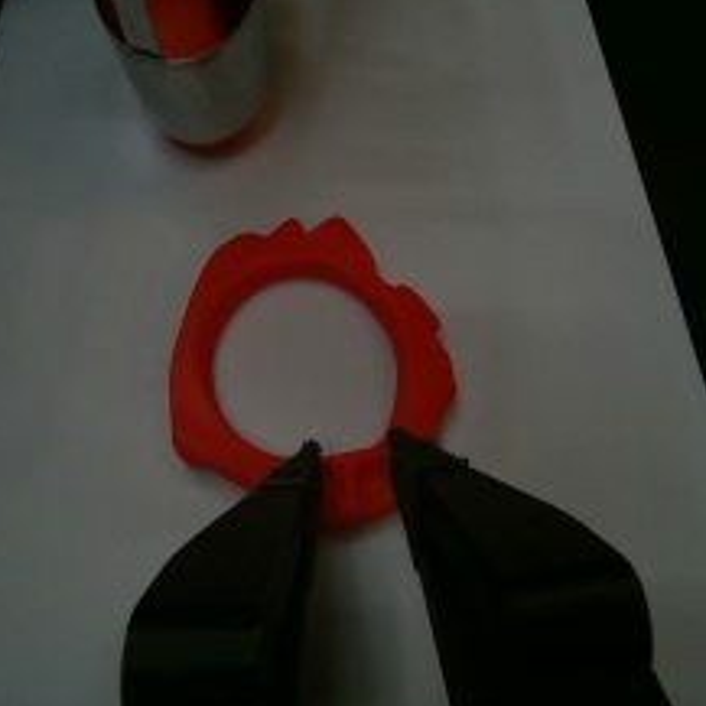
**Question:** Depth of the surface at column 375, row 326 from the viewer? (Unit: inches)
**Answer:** 6.7in.

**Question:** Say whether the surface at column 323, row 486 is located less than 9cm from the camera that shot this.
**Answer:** No.

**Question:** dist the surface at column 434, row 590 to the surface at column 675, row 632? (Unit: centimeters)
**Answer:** 7.6cm.

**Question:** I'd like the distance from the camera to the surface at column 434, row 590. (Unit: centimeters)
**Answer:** 11.6cm.

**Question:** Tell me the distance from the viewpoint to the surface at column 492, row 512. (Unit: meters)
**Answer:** 0.093m.

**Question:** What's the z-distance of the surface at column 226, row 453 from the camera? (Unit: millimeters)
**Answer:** 147mm.

